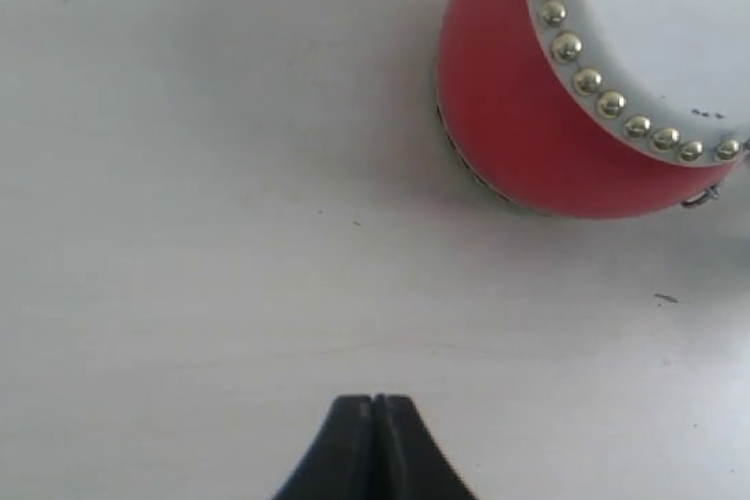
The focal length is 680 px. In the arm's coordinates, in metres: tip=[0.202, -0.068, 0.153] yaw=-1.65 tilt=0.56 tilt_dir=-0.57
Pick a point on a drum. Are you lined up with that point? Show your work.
Drum: at (607, 86)
Spot straight below the gripper: (258, 389)
Offset right in the picture ≈ 0.100 m
Offset up in the picture ≈ 0.103 m
Picture right, in the arm's axes = (cos(yaw), sin(yaw)) = (cos(-1.65), sin(-1.65)) = (-0.079, -0.997)
Picture up, in the arm's axes = (-sin(yaw), cos(yaw)) = (0.997, -0.079)
Move = offset right × picture right + offset up × picture up = 0.100 × (-0.079, -0.997) + 0.103 × (0.997, -0.079) = (0.095, -0.108) m
New position = tip + move = (0.202, -0.068) + (0.095, -0.108) = (0.297, -0.176) m
Distance to move = √(0.095² + (-0.108)²) = 0.144 m
Lined up (within 0.02 m)? 0.144 ≥ 0.02, so no
